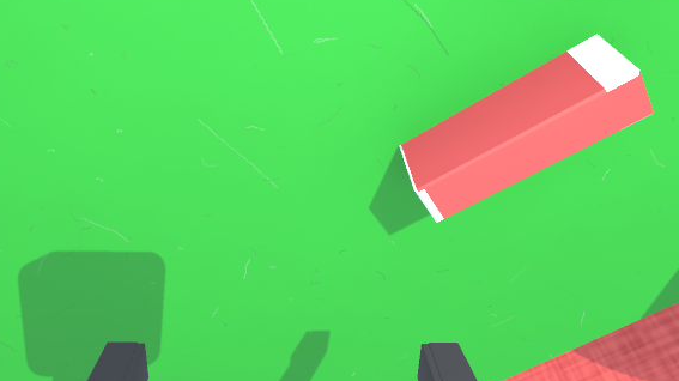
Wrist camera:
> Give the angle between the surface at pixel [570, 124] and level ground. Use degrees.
0 degrees.
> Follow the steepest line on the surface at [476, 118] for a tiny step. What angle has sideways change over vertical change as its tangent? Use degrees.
0 degrees.
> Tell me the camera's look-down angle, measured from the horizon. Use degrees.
54 degrees.
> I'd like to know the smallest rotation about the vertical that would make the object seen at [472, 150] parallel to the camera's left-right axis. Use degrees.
32 degrees.
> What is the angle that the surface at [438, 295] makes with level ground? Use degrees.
0 degrees.
